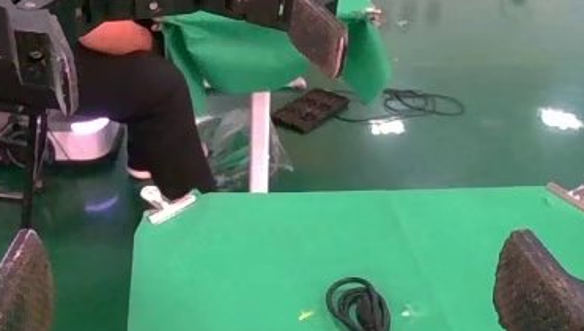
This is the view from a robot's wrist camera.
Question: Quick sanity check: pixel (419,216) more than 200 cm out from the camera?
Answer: No.

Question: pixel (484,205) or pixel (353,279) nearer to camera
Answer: Pixel (353,279).

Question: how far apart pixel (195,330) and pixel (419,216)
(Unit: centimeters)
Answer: 35.2 cm.

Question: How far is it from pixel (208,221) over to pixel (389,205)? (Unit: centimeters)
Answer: 24.5 cm.

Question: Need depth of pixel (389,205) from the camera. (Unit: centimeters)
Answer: 93.6 cm.

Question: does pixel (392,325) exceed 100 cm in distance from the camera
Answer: No.

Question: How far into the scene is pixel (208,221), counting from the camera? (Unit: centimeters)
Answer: 87.9 cm.

